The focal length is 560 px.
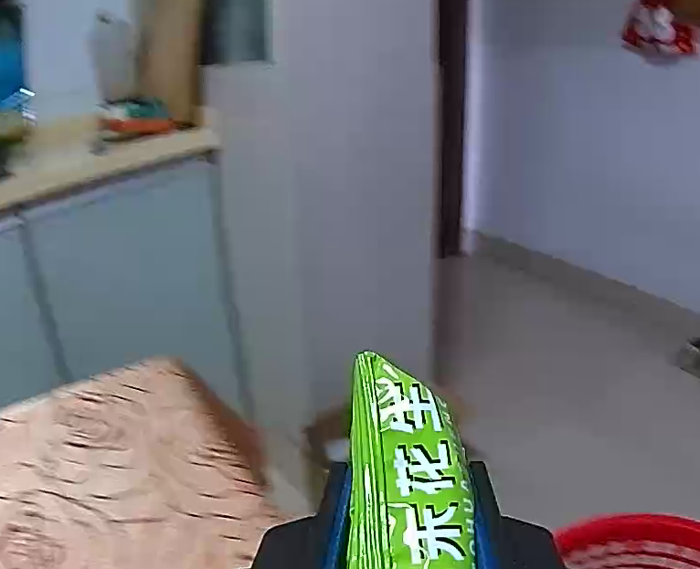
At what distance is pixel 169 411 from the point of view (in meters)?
0.41

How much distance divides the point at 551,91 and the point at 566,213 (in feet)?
1.59

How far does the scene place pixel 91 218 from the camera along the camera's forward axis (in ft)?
3.08

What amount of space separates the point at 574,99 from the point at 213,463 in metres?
1.98

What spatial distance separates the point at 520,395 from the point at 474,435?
0.748 feet

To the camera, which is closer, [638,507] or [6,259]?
[6,259]

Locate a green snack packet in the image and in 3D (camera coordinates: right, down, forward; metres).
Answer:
(409, 522), at (0.009, 0.039, 0.086)

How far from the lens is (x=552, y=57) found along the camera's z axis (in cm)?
191.3

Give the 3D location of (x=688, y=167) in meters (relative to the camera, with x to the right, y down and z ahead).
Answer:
(1.115, -0.422, 1.616)

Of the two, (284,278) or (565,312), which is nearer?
(284,278)

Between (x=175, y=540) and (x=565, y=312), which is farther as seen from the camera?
(x=565, y=312)

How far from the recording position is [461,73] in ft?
7.15

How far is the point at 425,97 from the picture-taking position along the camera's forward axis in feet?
3.18

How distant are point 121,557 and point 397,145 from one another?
82.5 cm

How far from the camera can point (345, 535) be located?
0.294 ft

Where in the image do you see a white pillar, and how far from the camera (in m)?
[347,102], 0.877 m

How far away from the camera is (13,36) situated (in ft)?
3.78

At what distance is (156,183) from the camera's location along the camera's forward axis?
100.0cm

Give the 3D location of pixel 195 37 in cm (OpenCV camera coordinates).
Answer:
(-29.7, -46.8, 96.6)
